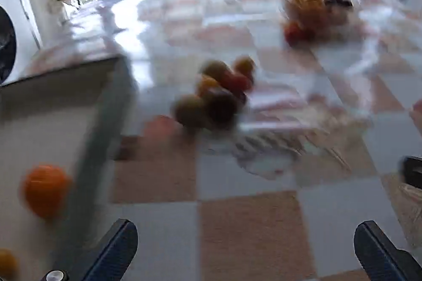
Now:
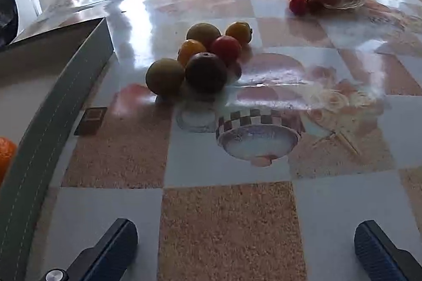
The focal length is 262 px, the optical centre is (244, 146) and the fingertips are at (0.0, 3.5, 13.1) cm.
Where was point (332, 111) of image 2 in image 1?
[325, 132]
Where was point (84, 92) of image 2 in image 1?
[115, 123]
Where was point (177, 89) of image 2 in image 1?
[198, 120]
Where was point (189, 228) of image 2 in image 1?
[220, 230]
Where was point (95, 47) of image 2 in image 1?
[118, 82]
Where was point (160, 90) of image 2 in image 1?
[184, 121]
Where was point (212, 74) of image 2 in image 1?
[228, 106]
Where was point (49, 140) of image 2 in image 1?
[92, 166]
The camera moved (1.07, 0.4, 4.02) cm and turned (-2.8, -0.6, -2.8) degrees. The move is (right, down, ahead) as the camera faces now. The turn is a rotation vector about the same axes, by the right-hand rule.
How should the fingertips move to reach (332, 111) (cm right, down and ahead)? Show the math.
Same point in image 1: (325, 132)
Lens distortion: too large to triangulate
Estimated depth ≈ 16.3 cm
Right of the camera ≈ 5.7 cm
Down from the camera ≈ -2.3 cm
From the fingertips = (right, down, depth) - fingertips = (5.7, -2.3, 16.3) - (0.0, 3.5, 13.1) = (5.7, -5.8, 3.2) cm
If I closed now, would that point be between the fingertips? no
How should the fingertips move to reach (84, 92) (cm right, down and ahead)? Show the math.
Same point in image 1: (115, 123)
Lens distortion: too large to triangulate
Estimated depth ≈ 16.7 cm
Right of the camera ≈ -12.0 cm
Down from the camera ≈ -4.0 cm
From the fingertips = (right, down, depth) - fingertips = (-12.0, -4.0, 16.7) - (0.0, 3.5, 13.1) = (-12.0, -7.5, 3.6) cm
If I closed now, would that point be between the fingertips? no
